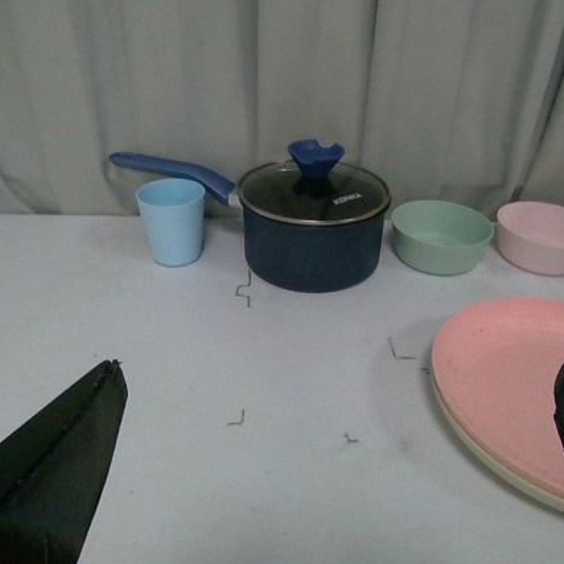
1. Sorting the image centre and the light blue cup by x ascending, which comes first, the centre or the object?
The object.
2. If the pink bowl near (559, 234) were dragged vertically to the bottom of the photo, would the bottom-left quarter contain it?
No.
